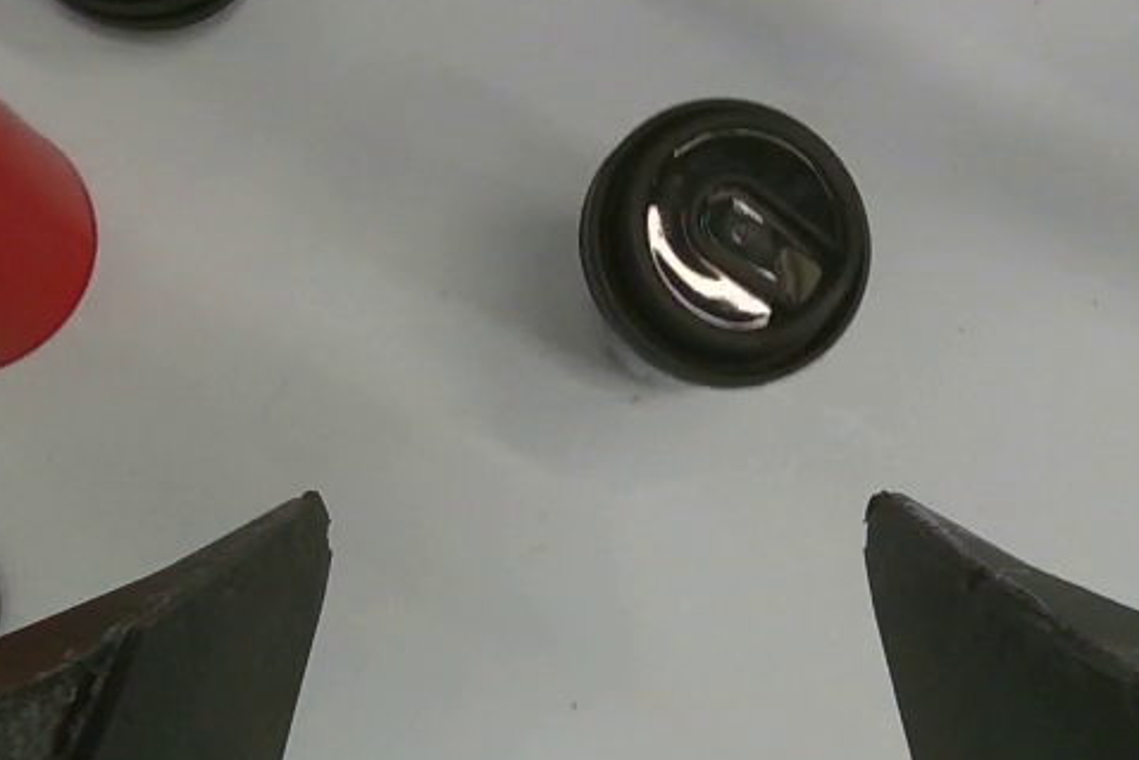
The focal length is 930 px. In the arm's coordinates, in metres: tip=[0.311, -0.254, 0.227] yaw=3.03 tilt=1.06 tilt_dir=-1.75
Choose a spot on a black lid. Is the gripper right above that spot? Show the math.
Black lid: pixel (725, 237)
Spot straight below the gripper: (543, 554)
Offset right in the image: about 0.049 m
Offset up in the image: about 0.089 m
Image right, in the arm's axes = (cos(yaw), sin(yaw)) = (cos(3.03), sin(3.03)) = (-0.994, 0.111)
Image up, in the arm's axes = (-sin(yaw), cos(yaw)) = (-0.111, -0.994)
Move = offset right * image right + offset up * image up = 0.049 * (-0.994, 0.111) + 0.089 * (-0.111, -0.994) = (-0.059, -0.083) m
Target = tip + move = (0.311, -0.254) + (-0.059, -0.083) = (0.252, -0.337) m
Distance to move = sqrt((-0.059)^2 + (-0.083)^2) = 0.102 m
Lined up (within 0.02 m)? 0.102 >= 0.02, so no
